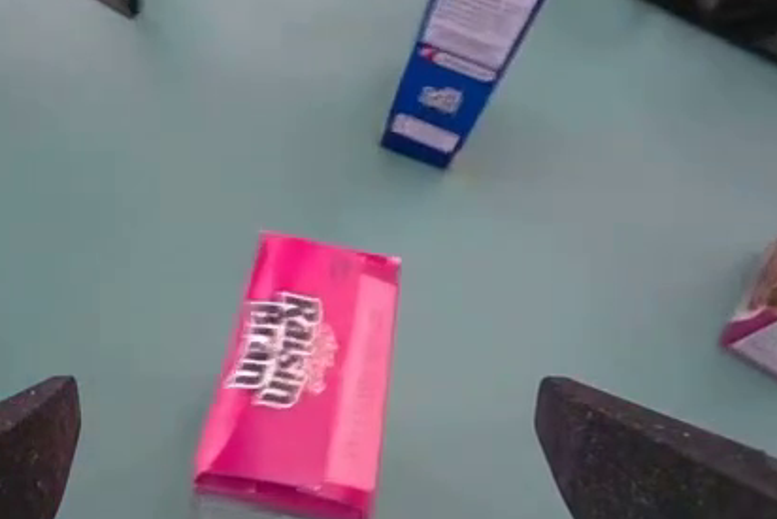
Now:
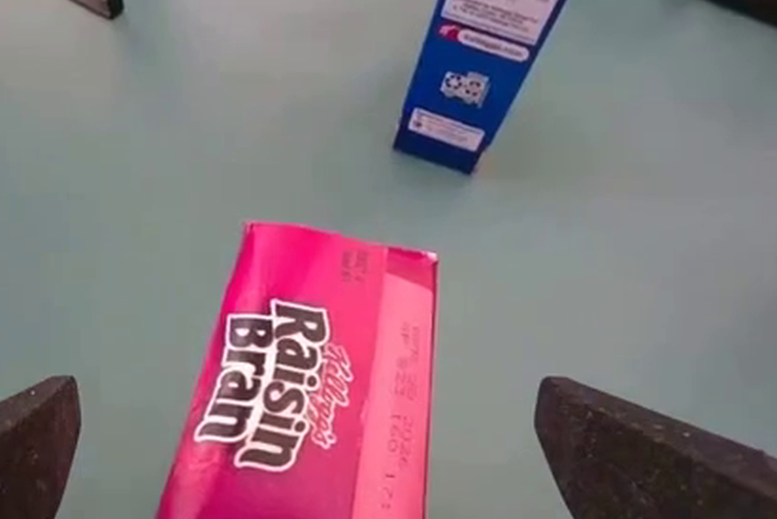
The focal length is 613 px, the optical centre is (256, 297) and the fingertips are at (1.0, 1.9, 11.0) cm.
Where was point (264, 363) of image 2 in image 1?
[276, 335]
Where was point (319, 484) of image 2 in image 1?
[312, 416]
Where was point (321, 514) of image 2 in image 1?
[312, 436]
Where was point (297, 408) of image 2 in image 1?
[298, 367]
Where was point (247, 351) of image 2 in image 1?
[265, 328]
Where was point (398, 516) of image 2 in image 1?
[363, 438]
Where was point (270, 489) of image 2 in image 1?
[279, 419]
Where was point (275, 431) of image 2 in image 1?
[284, 382]
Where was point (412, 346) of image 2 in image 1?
[378, 325]
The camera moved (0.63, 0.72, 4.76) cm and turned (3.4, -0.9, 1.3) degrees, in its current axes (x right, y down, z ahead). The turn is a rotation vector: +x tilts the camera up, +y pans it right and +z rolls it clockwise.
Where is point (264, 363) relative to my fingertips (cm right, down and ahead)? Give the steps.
In image 1: (276, 335)
Lens distortion: small
Without the rotation = (276, 335) rotated by (-3.4, 0.9, -1.3) degrees = (287, 371)
Disparity in x = 287 - 264 = 23 px
Pixels from centre = 287 - 256 = 31 px
Depth = (focal length · move right - pixels from centre · move ahead) / disparity = (613 · 0.63 - 31 · 4.76) / 23 = (386.19 - 147.56) / 23 = 238.63 / 23 = 10.4 cm
Right of the camera = (x - centre x) · depth / focal length = (264 - 256) · 10.4 / 613 = 0.1 cm
Down from the camera = (y - centre y) · depth / focal length = (363 - 297) · 10.4 / 613 = 1.1 cm
Offset = (right, down, depth) - fingertips = (0.1, 1.1, 10.4) - (1.0, 1.9, 11.0) = (-0.9, -0.8, -0.6) cm
Between the fingers? yes
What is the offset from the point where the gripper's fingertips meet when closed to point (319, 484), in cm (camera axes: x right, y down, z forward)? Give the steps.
In image 1: (312, 416)
Lens distortion: small
Without the rotation = (312, 416) rotated by (-3.4, 0.9, -1.3) degrees = (326, 453)
Disparity in y = 453 - 484 = -31 px
Pixels from centre = 453 - 297 = 156 px
Depth = (focal length · move down - pixels from centre · move ahead) / disparity = (613 · 0.72 - 156 · 4.76) / (-31) = (441.36 - 742.56) / (-31) = -301.2 / (-31) = 9.7 cm
Right of the camera = (x - centre x) · depth / focal length = (319 - 256) · 9.7 / 613 = 1.0 cm
Down from the camera = (y - centre y) · depth / focal length = (484 - 297) · 9.7 / 613 = 3.0 cm
Offset = (right, down, depth) - fingertips = (1.0, 3.0, 9.7) - (1.0, 1.9, 11.0) = (0.0, 1.1, -1.3) cm
Between the fingers? yes
